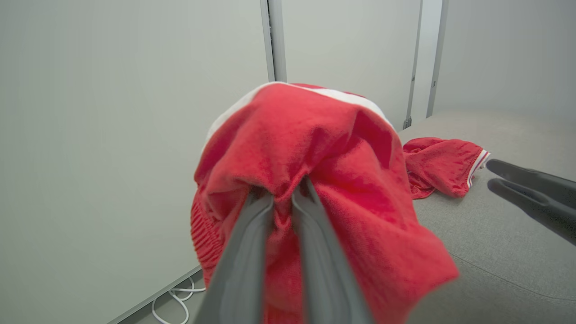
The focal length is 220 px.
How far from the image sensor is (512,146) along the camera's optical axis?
624 millimetres

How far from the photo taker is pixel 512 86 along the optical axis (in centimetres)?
98.5

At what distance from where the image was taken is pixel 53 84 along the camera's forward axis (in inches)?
15.33

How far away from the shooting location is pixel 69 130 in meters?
0.421

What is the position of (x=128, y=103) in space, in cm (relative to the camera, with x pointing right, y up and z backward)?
(-35.6, 11.6, -47.8)

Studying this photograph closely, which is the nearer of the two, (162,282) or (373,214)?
(373,214)

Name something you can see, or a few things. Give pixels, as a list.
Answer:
- bunched cloth (315, 180)

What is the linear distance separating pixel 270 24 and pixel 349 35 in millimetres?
385

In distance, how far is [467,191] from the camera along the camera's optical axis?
0.433m

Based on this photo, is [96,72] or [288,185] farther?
[96,72]

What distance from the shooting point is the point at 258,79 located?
0.682m

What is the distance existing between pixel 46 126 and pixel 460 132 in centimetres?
112.2

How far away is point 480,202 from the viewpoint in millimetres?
426

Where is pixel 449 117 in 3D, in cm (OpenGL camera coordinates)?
(67.2, 15.8, -90.9)

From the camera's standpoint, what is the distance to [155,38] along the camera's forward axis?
479 mm

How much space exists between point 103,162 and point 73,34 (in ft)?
0.841

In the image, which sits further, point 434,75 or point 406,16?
point 434,75

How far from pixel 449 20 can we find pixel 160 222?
5.143ft
